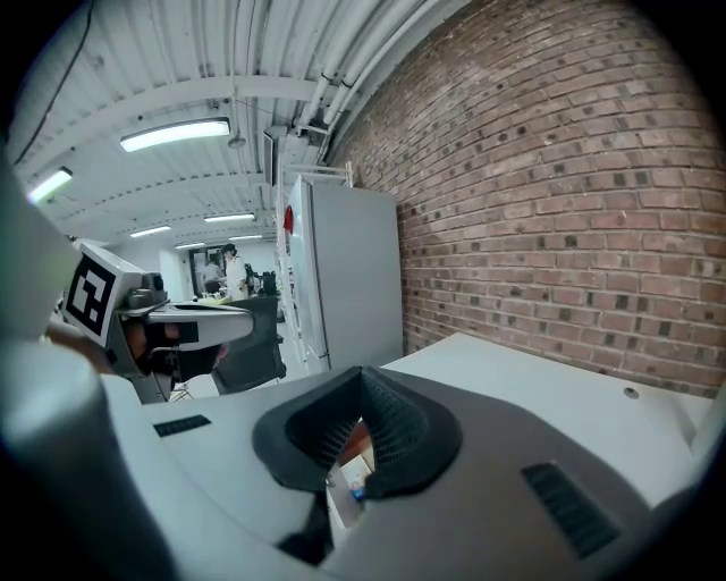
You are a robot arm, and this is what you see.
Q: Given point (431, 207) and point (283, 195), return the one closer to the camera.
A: point (431, 207)
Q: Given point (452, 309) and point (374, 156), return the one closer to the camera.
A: point (452, 309)
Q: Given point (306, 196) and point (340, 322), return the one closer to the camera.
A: point (306, 196)
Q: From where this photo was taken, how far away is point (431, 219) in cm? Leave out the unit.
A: 83
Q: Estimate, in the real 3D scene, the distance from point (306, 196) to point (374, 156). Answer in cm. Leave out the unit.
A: 84
